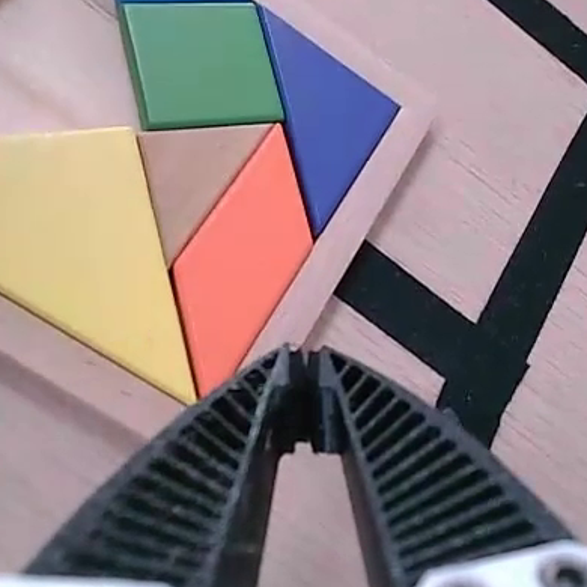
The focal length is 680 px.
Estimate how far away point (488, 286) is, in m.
0.199
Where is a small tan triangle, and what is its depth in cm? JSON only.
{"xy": [191, 164], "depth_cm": 16.8}
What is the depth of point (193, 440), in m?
0.104
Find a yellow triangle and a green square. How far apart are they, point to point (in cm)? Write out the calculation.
Yellow triangle: at (44, 217), depth ~ 15.2 cm
Green square: at (197, 59), depth ~ 17.8 cm
Difference in the image plane ~ 5.1 cm
Depth difference = 17.8 - 15.2 = 2.6 cm
Straight-line distance = sqrt(difference in the image plane**2 + depth difference**2) = sqrt(5.1**2 + 2.6**2) = 5.7 cm
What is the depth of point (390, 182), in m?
0.189
